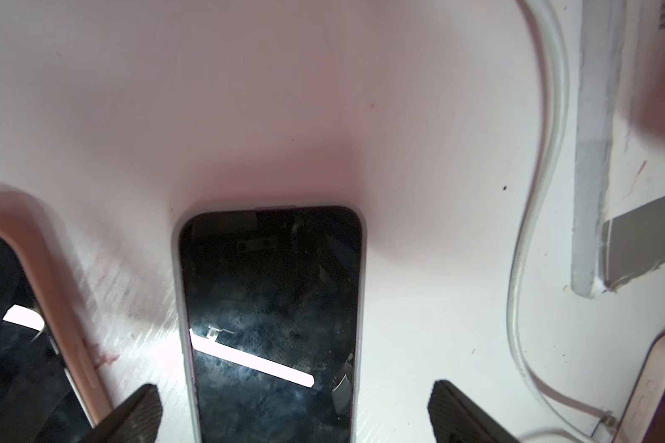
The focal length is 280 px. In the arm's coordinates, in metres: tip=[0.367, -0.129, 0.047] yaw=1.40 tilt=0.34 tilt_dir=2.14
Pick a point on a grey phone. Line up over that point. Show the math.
Grey phone: pixel (270, 312)
Where the gripper would land: (280, 348)
Offset right in the image ≈ -0.004 m
Offset up in the image ≈ 0.016 m
Image right, in the arm's axes = (cos(yaw), sin(yaw)) = (cos(1.40), sin(1.40)) = (0.170, 0.985)
Image up, in the arm's axes = (-sin(yaw), cos(yaw)) = (-0.985, 0.170)
Move = offset right * image right + offset up * image up = -0.004 * (0.170, 0.985) + 0.016 * (-0.985, 0.170) = (-0.016, -0.001) m
New position = tip + move = (0.367, -0.129) + (-0.016, -0.001) = (0.351, -0.130) m
Distance to move = sqrt((-0.016)^2 + (-0.001)^2) = 0.016 m
Lined up already (within 0.02 m)? 0.016 < 0.02, so yes
